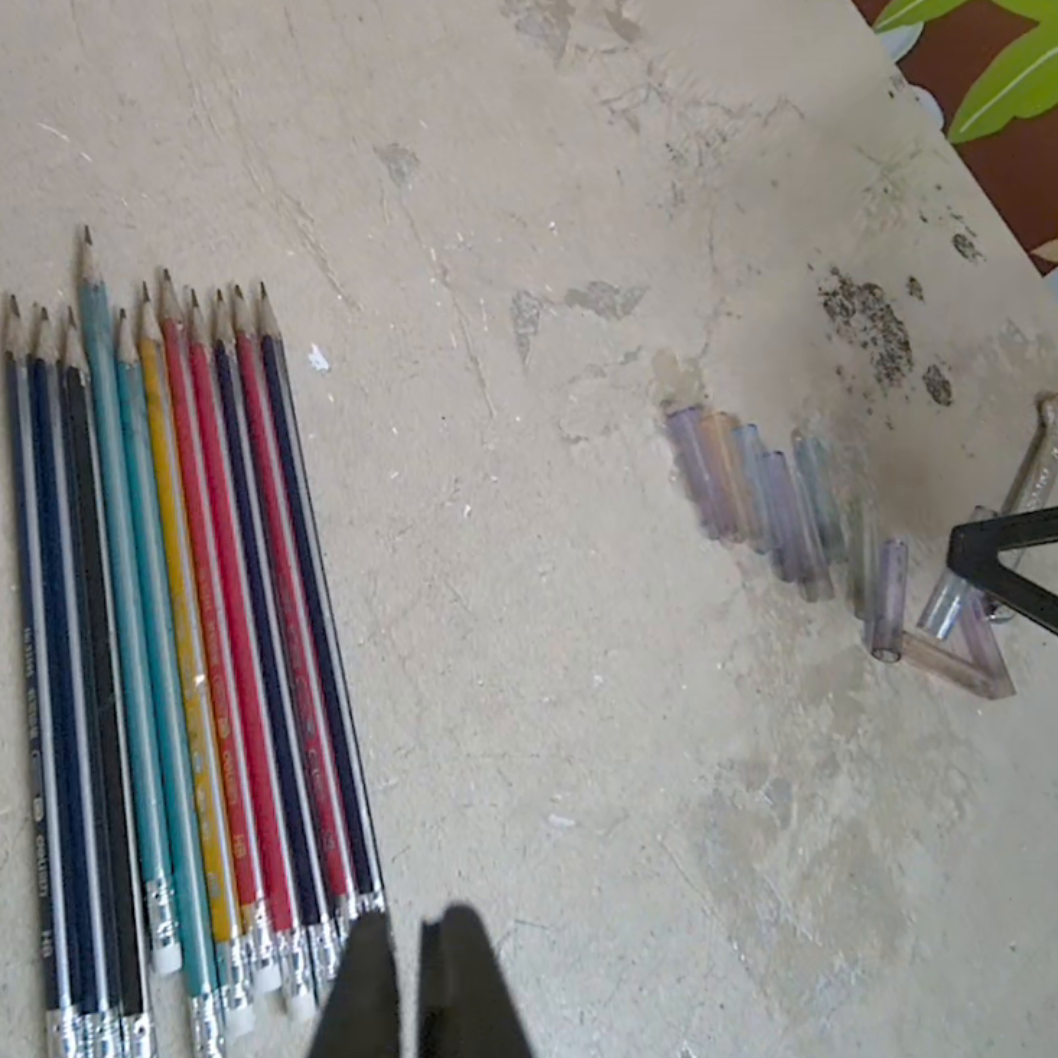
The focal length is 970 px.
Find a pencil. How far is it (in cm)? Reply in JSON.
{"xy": [88, 280], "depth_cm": 28.2}
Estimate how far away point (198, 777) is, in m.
0.249
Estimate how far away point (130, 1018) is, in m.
0.226
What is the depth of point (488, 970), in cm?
8.5
